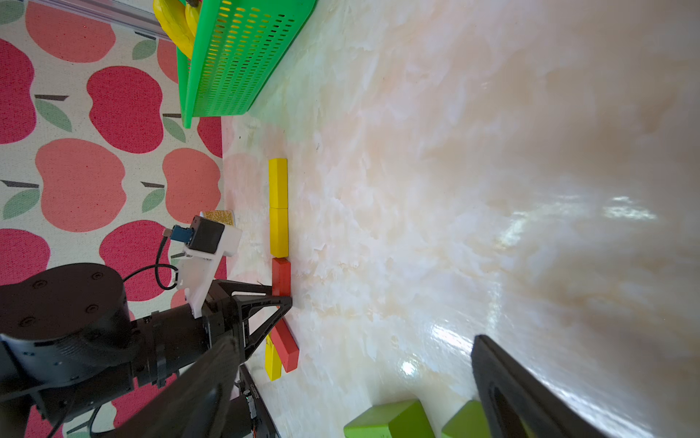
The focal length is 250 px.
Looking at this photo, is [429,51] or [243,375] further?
[243,375]

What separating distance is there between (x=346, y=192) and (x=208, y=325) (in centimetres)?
17.2

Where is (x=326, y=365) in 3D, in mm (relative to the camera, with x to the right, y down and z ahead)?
(-24, 150, 259)

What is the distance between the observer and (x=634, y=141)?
85 mm

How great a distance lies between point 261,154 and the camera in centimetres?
39.7

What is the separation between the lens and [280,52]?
29.7 cm

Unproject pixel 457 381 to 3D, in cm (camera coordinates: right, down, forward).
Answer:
(6.2, 9.0, 14.1)

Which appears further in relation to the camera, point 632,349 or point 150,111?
point 150,111

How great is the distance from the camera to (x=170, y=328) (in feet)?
0.751

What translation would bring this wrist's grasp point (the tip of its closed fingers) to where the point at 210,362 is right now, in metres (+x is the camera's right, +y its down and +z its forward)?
(-0.046, -0.005, -0.015)

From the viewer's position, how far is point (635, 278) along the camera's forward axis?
0.086 m

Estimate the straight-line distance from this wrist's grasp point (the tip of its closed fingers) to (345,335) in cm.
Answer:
14.4

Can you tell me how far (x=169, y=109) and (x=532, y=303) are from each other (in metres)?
0.817

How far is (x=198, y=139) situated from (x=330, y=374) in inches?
26.97

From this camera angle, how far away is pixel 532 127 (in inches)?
4.25

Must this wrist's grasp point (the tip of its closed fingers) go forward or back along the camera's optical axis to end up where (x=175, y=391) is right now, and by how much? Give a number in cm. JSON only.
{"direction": "back", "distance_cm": 2.8}

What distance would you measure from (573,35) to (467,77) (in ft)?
0.139

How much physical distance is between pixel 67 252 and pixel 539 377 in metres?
0.830

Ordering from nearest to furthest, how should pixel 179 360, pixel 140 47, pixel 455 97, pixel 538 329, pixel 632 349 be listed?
1. pixel 632 349
2. pixel 538 329
3. pixel 455 97
4. pixel 179 360
5. pixel 140 47

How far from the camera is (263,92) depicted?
38.1 centimetres

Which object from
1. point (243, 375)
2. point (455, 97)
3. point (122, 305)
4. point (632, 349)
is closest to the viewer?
point (632, 349)

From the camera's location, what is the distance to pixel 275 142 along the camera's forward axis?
0.351m

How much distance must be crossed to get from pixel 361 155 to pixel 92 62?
0.729 meters

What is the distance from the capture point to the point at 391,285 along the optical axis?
179mm

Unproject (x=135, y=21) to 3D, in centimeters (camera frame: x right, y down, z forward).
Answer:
(-50.5, -41.9, 57.5)

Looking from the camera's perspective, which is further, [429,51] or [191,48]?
[191,48]

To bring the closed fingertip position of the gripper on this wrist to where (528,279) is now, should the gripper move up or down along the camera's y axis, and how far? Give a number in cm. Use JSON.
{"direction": "up", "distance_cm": 2.3}
